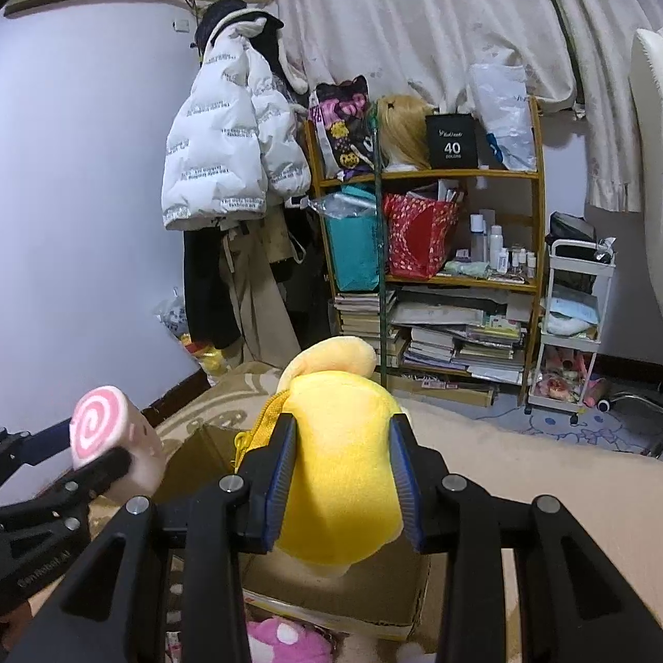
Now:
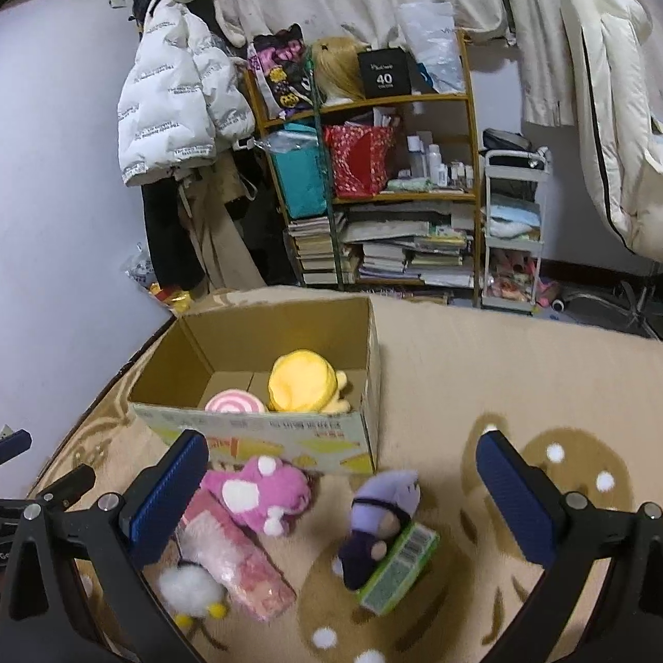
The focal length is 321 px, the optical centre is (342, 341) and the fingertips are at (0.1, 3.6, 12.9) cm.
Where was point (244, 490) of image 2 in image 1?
[258, 648]
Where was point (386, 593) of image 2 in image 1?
out of view
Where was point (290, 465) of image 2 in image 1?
[314, 632]
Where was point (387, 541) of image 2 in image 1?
out of view
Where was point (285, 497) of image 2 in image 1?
out of view
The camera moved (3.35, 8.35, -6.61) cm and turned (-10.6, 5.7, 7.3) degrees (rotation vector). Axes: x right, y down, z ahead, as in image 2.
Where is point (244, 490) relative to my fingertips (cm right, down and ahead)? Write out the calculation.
Match in image 1: (258, 648)
Lens distortion: too large to triangulate
Depth ≈ 26.0 cm
Right of the camera ≈ -8.9 cm
Down from the camera ≈ 13.6 cm
Offset = (right, down, depth) − fingertips = (-8.9, 13.6, 26.0) − (0.1, 3.6, 12.9) = (-9.0, 10.0, 13.1) cm
Between the fingers? no
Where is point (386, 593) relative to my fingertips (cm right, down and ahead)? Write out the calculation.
Match in image 1: out of view, so can't triangulate
Depth ≈ 17.3 cm
Right of the camera ≈ 3.1 cm
Down from the camera ≈ 17.8 cm
Offset = (right, down, depth) − fingertips = (3.1, 17.8, 17.3) − (0.1, 3.6, 12.9) = (3.0, 14.2, 4.4) cm
Between the fingers? no
